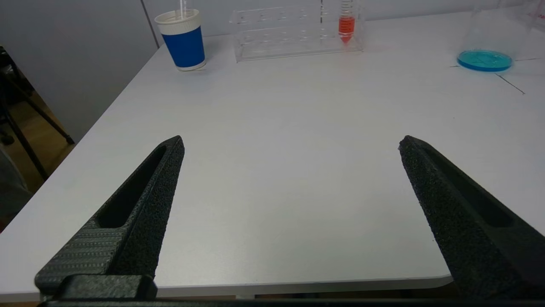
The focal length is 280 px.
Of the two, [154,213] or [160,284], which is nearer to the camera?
[154,213]

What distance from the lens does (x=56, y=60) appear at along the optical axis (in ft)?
2.45

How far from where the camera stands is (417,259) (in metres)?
0.21

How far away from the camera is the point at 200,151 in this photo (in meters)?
0.34

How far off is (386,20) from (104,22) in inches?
26.79

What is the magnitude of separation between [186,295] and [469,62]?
50.4 centimetres

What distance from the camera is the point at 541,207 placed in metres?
0.23

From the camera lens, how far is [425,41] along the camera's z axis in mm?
525

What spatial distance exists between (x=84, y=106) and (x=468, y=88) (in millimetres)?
979

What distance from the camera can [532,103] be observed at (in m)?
0.34

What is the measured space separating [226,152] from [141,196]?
0.24 metres

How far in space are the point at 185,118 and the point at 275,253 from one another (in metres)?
0.25

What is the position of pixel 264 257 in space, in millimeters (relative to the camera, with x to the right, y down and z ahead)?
(-4, 87, 224)

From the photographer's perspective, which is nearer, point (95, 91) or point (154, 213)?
point (154, 213)

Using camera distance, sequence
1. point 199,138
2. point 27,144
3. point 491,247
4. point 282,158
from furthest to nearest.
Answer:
point 27,144
point 199,138
point 282,158
point 491,247

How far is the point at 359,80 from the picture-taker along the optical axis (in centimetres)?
43.0

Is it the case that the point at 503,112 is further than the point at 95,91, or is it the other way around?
the point at 95,91

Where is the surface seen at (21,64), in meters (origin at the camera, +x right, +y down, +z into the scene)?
(-0.690, -0.242, 0.756)

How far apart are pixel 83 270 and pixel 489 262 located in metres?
0.10

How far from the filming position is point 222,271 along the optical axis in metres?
0.22

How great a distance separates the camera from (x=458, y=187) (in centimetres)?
8.6

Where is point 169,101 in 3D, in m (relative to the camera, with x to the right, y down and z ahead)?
(-0.162, -0.081, 0.445)

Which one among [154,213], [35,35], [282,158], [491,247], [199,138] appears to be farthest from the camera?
[35,35]
